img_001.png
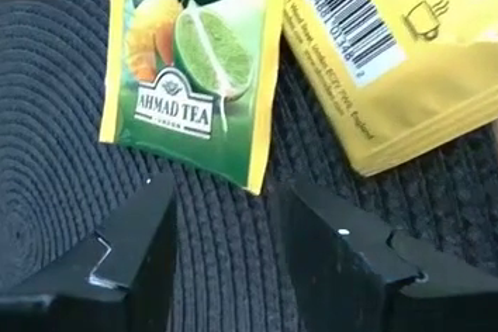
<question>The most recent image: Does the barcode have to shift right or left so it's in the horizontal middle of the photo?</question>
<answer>Left</answer>
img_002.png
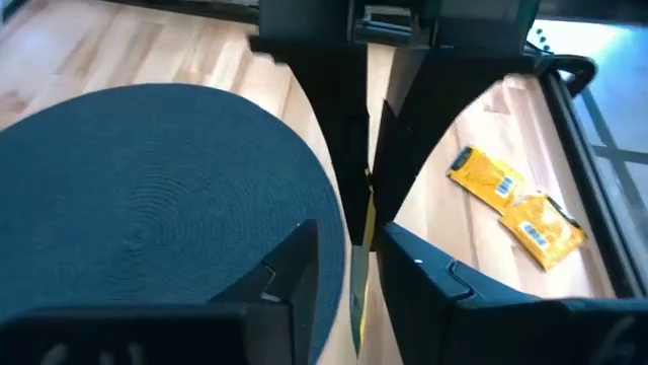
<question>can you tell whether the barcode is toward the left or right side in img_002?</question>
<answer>Right</answer>
